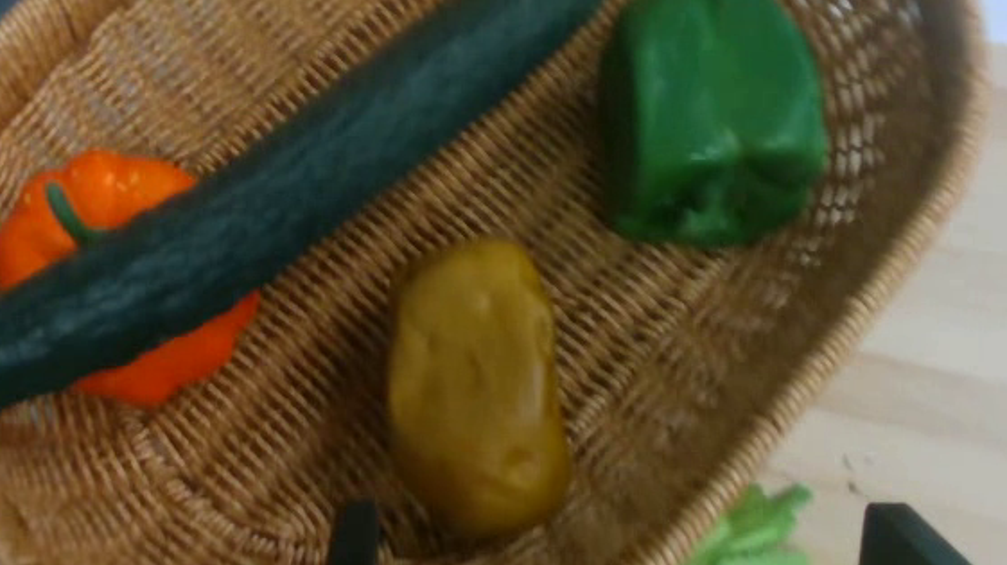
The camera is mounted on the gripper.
Q1. Can you estimate how wide the potato @ (480, 384) actually is (mm)? Roughly is fine.
A1. 51 mm

Q2. Need to know how long the potato @ (480, 384) is before moving on. In mm, please. Roughly is fine.
A2. 90 mm

Q3. I'm wondering how far the potato @ (480, 384) is from the cucumber @ (306, 174). In mm, please. Roughly is fine.
A3. 80 mm

Q4. In this picture, how far from the camera is the green pepper @ (713, 106) (mm)? Roughly is fine.
A4. 333 mm

Q5. Camera distance of the cucumber @ (306, 174) (mm)? Roughly is fine.
A5. 319 mm

Q6. Range to the potato @ (480, 384) (mm)? Roughly is fine.
A6. 316 mm

